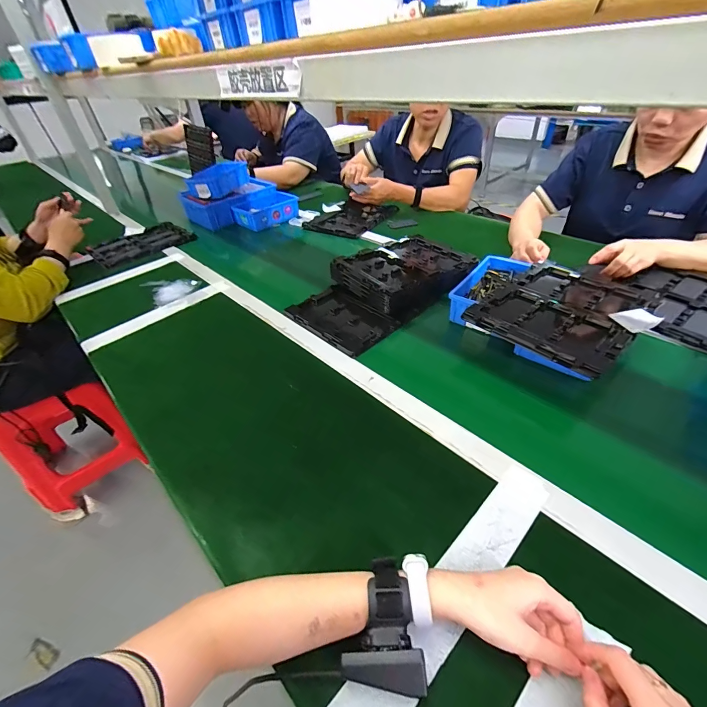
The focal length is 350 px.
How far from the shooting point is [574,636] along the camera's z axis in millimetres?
303

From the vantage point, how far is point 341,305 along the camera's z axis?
0.781 metres

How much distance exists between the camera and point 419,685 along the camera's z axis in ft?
0.927

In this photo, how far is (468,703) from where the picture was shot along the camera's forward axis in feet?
0.966

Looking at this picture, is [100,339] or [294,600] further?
[100,339]

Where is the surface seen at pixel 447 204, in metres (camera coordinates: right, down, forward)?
(0.320, -0.508, 1.189)

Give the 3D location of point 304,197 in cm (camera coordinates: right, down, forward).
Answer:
(-19.5, -62.0, 138.5)

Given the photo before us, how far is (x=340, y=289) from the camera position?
2.697 ft

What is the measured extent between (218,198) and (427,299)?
869 mm

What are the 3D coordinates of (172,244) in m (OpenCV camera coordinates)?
(-0.582, -0.349, 1.117)

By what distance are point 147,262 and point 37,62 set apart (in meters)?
0.850

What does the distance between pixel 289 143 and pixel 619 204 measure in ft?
4.037

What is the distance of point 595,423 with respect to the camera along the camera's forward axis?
691 mm

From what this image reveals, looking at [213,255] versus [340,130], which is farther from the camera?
[340,130]

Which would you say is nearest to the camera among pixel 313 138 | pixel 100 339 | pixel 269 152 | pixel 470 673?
pixel 470 673

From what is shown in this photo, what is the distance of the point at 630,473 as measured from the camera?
642mm

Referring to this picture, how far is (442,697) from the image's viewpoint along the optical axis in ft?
0.980

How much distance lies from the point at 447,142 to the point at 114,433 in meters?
1.514

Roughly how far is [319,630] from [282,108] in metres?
1.813

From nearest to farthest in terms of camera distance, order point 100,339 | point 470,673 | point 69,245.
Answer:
point 470,673 → point 100,339 → point 69,245

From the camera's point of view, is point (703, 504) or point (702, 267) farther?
point (702, 267)

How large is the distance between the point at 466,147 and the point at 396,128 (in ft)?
0.998

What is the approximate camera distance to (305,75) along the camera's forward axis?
1.367 ft
